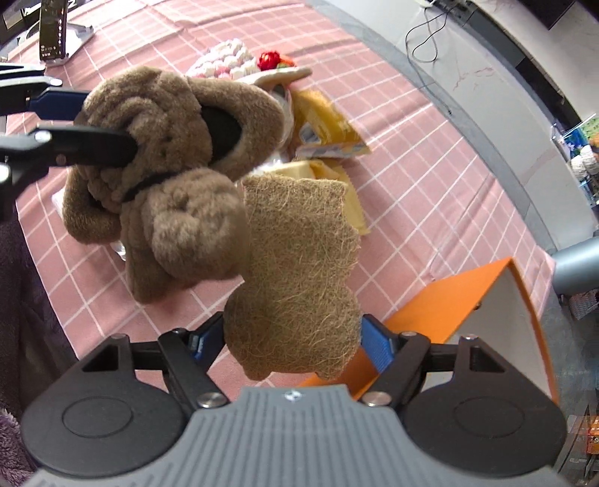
farther from viewpoint the spot at pixel 266,208 vs the spot at pixel 177,186: the spot at pixel 266,208
the spot at pixel 261,147 distance from lens: 140 mm
depth at the spot at pixel 187,320: 233 mm
depth to the spot at pixel 312,277: 138 mm
the spot at pixel 177,186 / the spot at pixel 261,147 distance: 50 mm
estimated depth of the spot at pixel 105,117: 104 mm
camera-to-spot at pixel 320,121 distance: 271 mm
